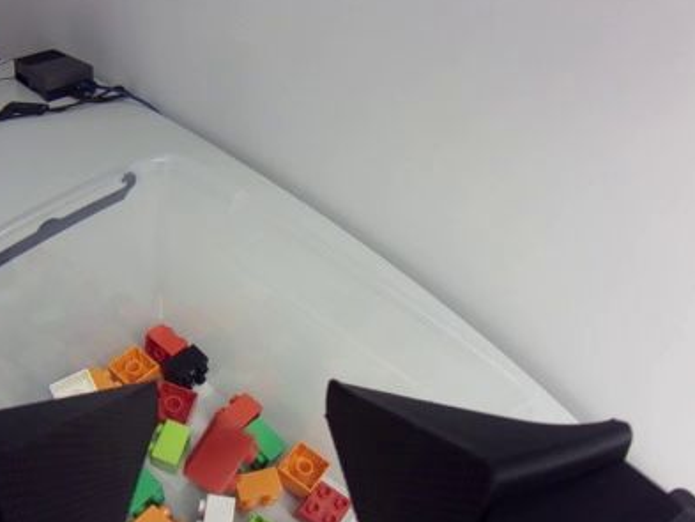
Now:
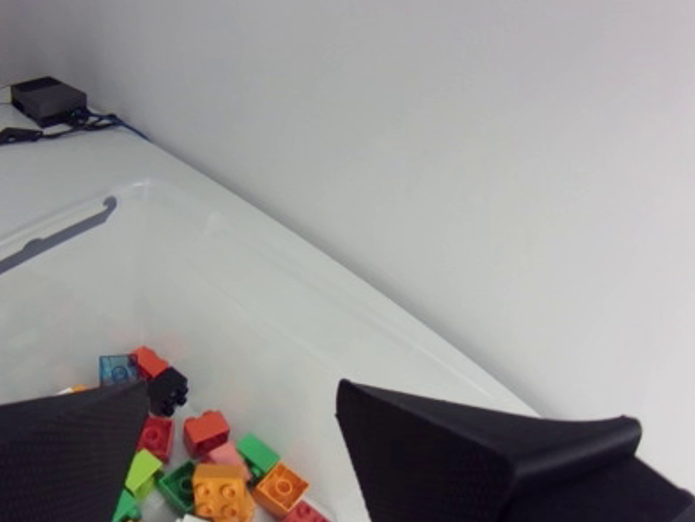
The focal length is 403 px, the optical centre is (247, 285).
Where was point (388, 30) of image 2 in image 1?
[407, 4]
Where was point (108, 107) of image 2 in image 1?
[115, 78]
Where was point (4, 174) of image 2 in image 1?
[10, 149]
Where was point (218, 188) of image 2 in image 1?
[230, 160]
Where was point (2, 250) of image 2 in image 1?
[16, 231]
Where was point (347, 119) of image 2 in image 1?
[364, 92]
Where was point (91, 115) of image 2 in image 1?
[97, 88]
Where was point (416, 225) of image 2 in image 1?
[434, 201]
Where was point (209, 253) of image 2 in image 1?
[233, 230]
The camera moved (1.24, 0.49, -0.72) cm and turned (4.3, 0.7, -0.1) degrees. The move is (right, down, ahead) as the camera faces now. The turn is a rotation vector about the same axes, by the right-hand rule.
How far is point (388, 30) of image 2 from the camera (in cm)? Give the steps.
Match in image 1: (407, 4)
Lens distortion: too large to triangulate
Estimated depth ≈ 35.5 cm
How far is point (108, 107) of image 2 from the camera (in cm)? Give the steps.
Match in image 1: (115, 78)
Lens distortion: too large to triangulate
Estimated depth ≈ 81.5 cm
